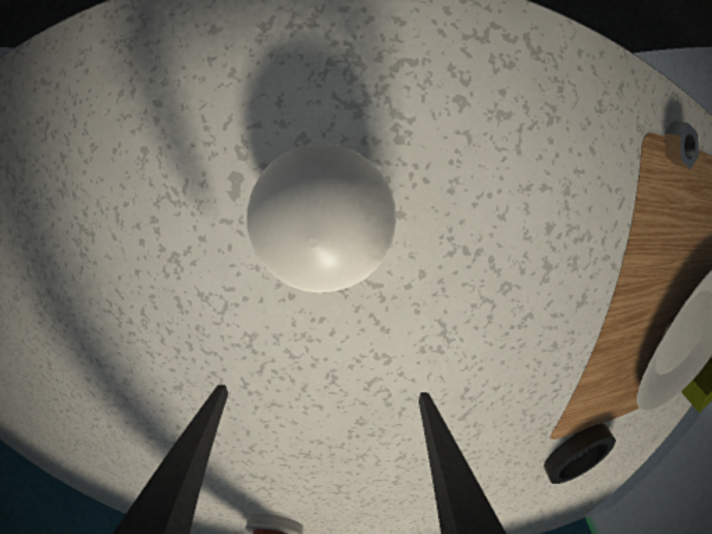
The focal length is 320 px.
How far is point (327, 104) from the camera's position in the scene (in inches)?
5.86

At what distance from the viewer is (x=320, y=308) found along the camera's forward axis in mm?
198

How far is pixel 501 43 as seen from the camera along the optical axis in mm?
132

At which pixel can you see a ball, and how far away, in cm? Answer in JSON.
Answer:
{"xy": [321, 217], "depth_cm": 10.7}

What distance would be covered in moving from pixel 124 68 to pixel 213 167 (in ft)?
0.31

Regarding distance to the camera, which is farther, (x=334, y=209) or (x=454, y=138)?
(x=454, y=138)

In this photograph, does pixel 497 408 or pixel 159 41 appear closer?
pixel 159 41

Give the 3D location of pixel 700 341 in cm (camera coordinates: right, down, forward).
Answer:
(45.9, 9.9, 23.0)

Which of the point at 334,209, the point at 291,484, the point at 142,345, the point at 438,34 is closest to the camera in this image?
the point at 334,209

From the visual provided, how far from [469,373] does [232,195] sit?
20.9 cm

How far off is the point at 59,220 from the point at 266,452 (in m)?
0.28

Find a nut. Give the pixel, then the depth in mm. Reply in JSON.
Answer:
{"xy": [676, 145], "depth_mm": 134}

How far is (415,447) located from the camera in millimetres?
265

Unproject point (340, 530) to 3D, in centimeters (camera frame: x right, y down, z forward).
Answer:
(-2.5, 40.8, 36.9)

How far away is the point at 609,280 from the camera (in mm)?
194

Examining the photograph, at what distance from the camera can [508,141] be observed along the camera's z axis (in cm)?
15.6

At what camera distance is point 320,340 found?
209 mm

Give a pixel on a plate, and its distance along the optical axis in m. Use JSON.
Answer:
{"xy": [680, 349], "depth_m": 0.232}

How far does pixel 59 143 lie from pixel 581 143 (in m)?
0.36

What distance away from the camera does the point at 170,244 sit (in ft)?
0.59
